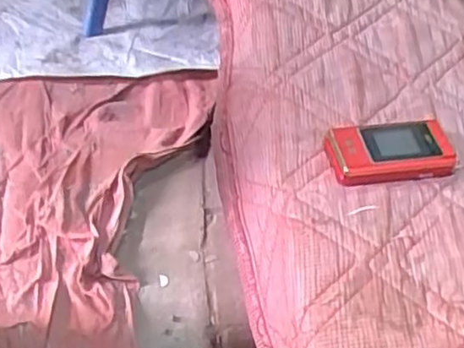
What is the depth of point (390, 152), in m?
0.527
